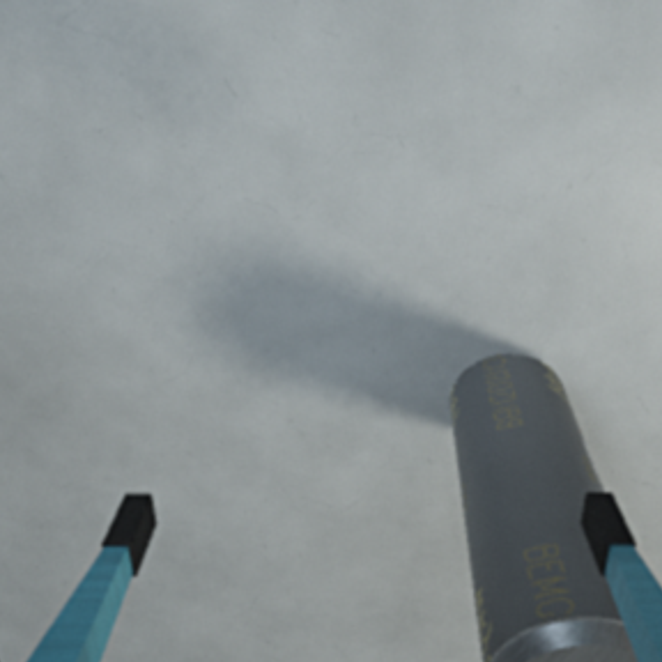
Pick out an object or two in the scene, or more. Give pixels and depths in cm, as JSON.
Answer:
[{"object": "can", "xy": [539, 559], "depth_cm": 20.2}]

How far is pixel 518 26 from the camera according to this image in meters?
0.219

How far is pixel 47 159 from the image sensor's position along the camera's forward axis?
26.3 centimetres

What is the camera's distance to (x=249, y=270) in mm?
282

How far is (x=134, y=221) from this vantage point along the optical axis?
0.275 meters

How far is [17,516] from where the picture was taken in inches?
14.73

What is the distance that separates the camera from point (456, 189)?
254 mm

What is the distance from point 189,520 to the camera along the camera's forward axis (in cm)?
36.6

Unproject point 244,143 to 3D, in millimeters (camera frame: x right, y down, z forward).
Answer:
(-34, -75, 252)

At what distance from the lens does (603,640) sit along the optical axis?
182mm
